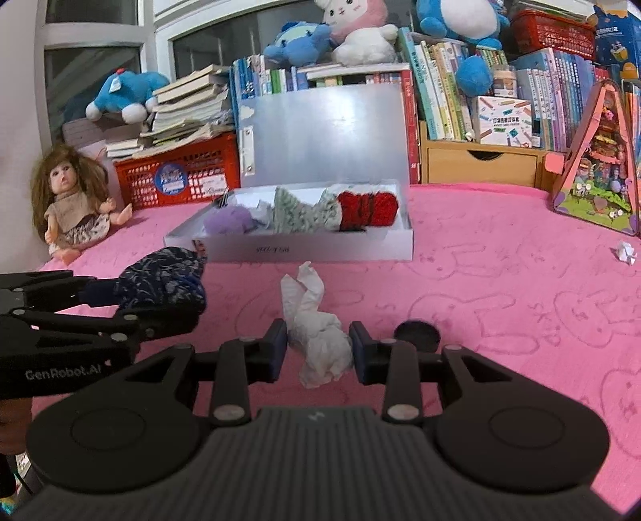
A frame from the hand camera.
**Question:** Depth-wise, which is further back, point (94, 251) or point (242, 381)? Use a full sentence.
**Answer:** As for point (94, 251) and point (242, 381), the farther away is point (94, 251).

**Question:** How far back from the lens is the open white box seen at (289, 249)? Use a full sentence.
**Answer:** The scene depth at the open white box seen at (289, 249) is 12.4 inches.

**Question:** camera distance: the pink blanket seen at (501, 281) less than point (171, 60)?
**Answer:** Yes

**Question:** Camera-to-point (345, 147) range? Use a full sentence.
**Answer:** The depth of point (345, 147) is 20.4 inches.

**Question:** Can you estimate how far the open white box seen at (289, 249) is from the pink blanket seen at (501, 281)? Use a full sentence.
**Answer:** The distance of the pink blanket seen at (501, 281) from the open white box seen at (289, 249) is about 8.6 inches.

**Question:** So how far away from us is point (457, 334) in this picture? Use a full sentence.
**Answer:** Point (457, 334) appears at a camera distance of 7.8 inches.

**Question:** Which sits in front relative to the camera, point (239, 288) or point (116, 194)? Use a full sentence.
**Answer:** Between point (239, 288) and point (116, 194), the lens is nearest to point (239, 288).

